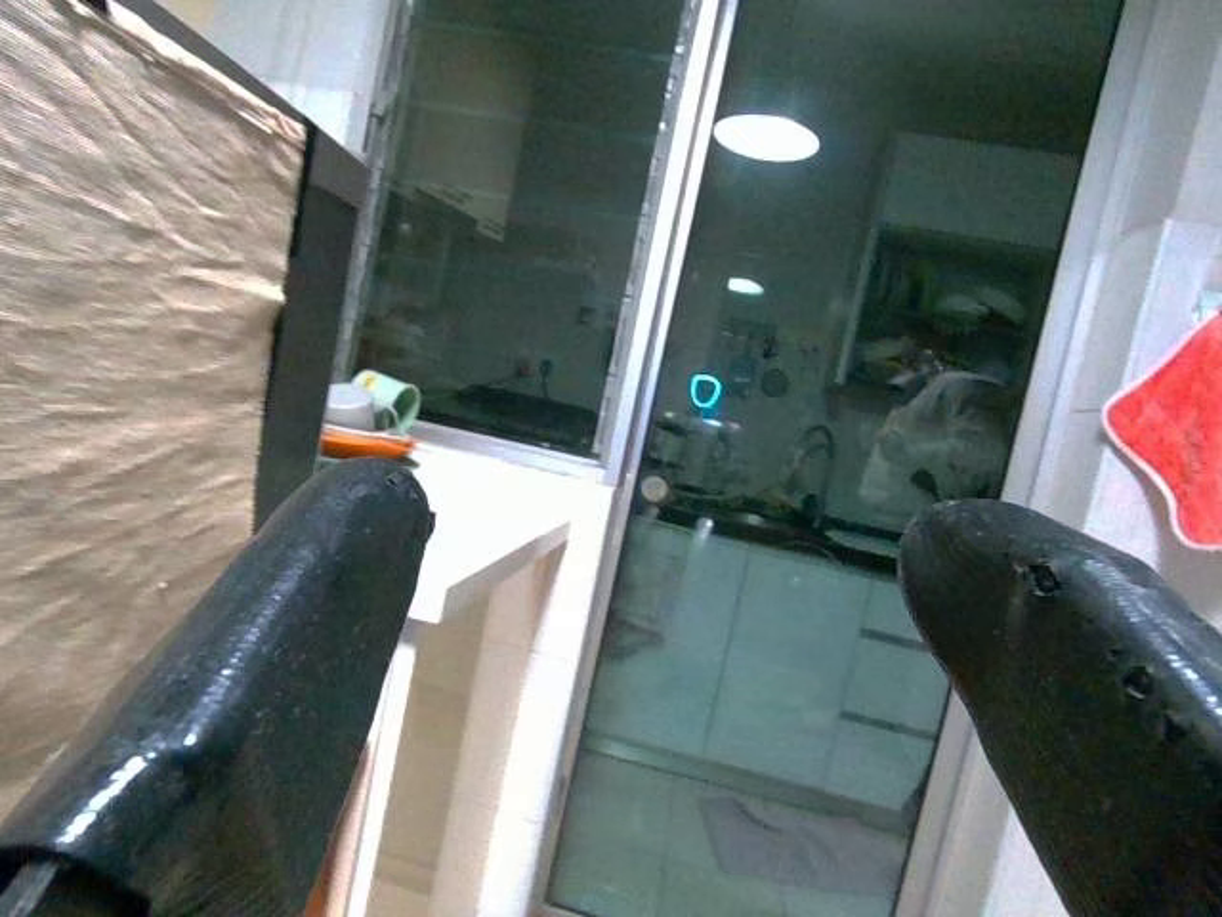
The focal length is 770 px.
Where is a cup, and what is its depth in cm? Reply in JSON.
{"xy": [396, 396], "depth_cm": 106.8}
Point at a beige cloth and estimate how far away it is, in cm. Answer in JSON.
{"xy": [149, 176], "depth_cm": 33.9}
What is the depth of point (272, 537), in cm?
7.3
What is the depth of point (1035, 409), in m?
1.006
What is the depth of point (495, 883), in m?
1.128
